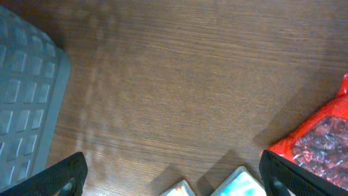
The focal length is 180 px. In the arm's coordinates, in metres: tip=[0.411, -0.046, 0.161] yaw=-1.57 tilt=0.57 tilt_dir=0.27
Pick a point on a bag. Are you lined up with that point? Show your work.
Bag: at (323, 144)
Where the gripper would land: (192, 132)
Offset right in the picture: about 0.156 m
Offset up in the picture: about -0.008 m
Picture right, in the arm's axes = (cos(yaw), sin(yaw)) = (cos(-1.57), sin(-1.57)) = (0.001, -1.000)
Picture up, in the arm's axes = (-sin(yaw), cos(yaw)) = (1.000, 0.001)
Move = offset right * picture right + offset up * picture up = 0.156 * (0.001, -1.000) + (-0.008) * (1.000, 0.001) = (-0.008, -0.156) m
New position = tip + move = (0.411, -0.046) + (-0.008, -0.156) = (0.403, -0.202) m
Length of the move = sqrt((-0.008)^2 + (-0.156)^2) = 0.156 m
Lined up (within 0.02 m)? 0.156 >= 0.02, so no
